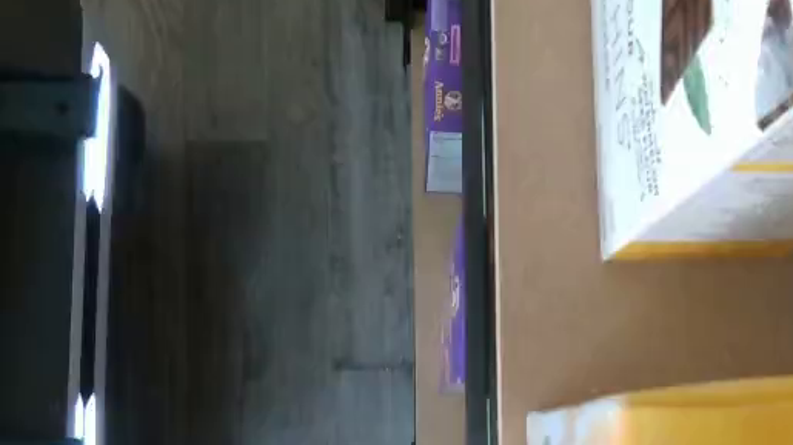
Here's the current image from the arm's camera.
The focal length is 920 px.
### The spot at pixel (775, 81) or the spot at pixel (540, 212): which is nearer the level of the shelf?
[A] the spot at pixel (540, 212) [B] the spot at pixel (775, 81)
[A]

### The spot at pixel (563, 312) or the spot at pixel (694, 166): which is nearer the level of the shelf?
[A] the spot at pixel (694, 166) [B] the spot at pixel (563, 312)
[B]

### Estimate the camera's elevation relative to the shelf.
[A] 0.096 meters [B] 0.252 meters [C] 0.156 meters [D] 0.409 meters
[B]

